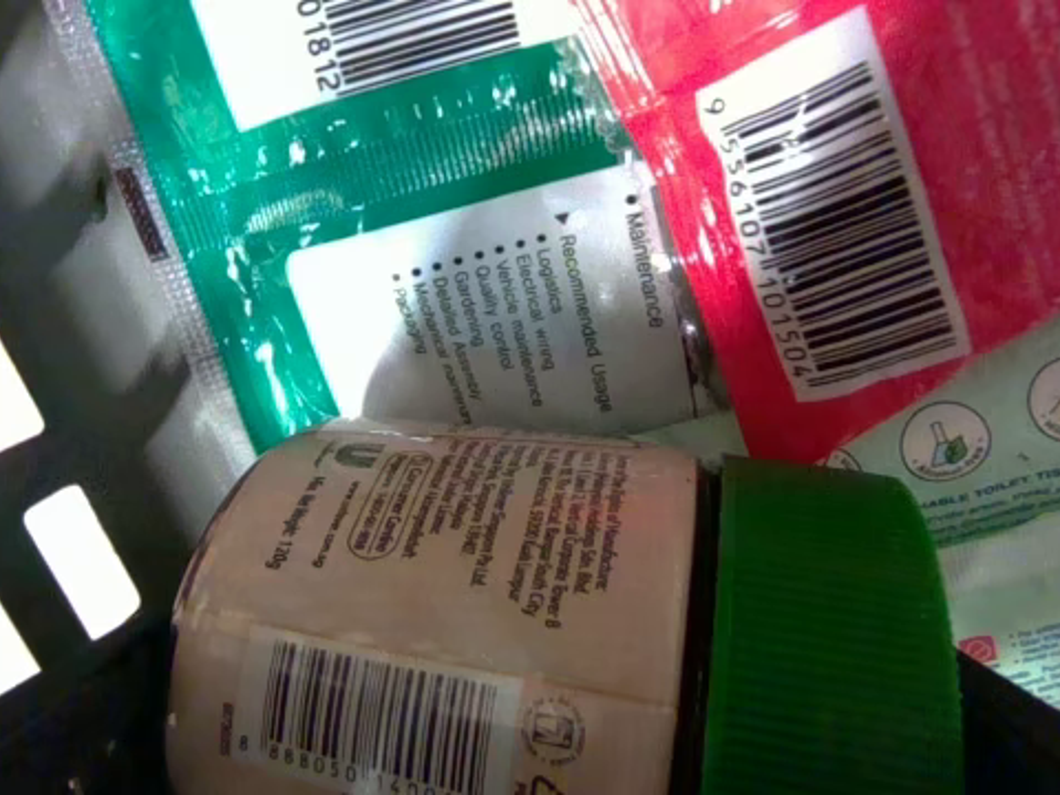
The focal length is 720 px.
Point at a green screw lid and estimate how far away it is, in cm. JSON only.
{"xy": [829, 639], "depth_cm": 6.9}
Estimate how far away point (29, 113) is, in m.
0.116
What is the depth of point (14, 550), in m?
0.106
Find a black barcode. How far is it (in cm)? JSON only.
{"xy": [374, 707], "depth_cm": 6.8}
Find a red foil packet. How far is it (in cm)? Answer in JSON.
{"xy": [829, 199], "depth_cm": 9.2}
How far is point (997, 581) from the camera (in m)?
0.117
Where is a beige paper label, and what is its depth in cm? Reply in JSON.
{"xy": [456, 597], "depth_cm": 7.3}
